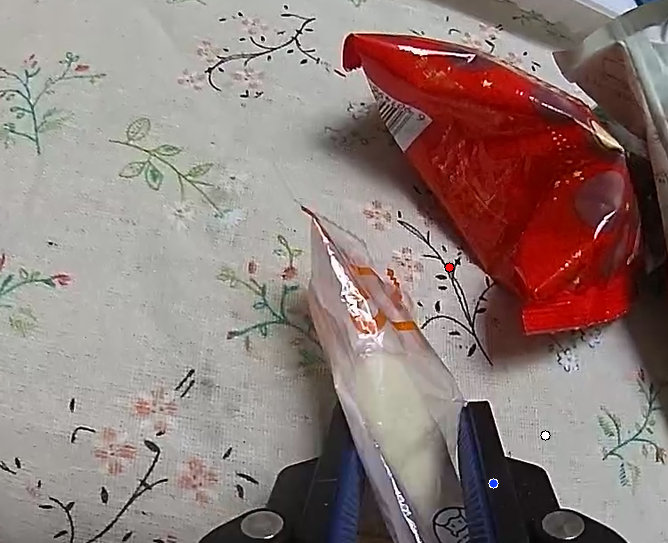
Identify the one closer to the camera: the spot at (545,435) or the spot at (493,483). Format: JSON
{"estimate": "spot at (493,483)"}
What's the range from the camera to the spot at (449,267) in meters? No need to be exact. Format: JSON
{"estimate_m": 0.17}
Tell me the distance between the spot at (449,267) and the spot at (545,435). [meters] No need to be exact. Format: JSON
{"estimate_m": 0.06}
